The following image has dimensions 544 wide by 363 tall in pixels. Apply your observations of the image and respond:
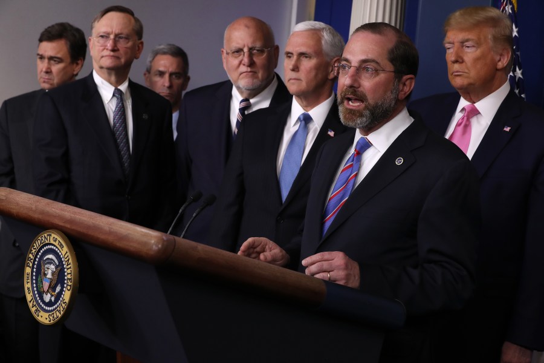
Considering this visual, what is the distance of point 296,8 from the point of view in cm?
621

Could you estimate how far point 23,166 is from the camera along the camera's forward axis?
375 cm

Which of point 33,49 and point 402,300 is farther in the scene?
point 33,49

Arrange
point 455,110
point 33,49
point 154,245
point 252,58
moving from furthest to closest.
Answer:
point 33,49 → point 252,58 → point 455,110 → point 154,245

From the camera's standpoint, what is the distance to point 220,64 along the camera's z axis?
632 centimetres

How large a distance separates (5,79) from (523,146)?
3895mm

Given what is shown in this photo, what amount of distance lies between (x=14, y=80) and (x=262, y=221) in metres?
3.19

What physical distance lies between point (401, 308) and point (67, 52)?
10.0ft

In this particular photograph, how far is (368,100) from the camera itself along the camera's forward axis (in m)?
2.23

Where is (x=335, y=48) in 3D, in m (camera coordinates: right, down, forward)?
(0.29, -0.60, 3.38)

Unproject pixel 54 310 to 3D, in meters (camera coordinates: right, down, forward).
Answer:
(-0.45, 0.27, 1.54)

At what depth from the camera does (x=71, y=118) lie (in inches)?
132

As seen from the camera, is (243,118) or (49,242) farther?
(243,118)

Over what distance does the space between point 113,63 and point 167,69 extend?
1420 mm

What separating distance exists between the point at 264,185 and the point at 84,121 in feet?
3.16

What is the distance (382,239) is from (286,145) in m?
1.11

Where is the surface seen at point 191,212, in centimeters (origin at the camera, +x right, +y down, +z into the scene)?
(-37, 14, 340)

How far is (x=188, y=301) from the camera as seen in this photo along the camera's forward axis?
135 cm

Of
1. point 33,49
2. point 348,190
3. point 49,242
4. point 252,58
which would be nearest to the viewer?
point 49,242

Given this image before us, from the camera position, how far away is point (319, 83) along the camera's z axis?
127 inches

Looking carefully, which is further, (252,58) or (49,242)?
(252,58)

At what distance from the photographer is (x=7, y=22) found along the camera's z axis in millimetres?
5328

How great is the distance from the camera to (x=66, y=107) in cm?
338
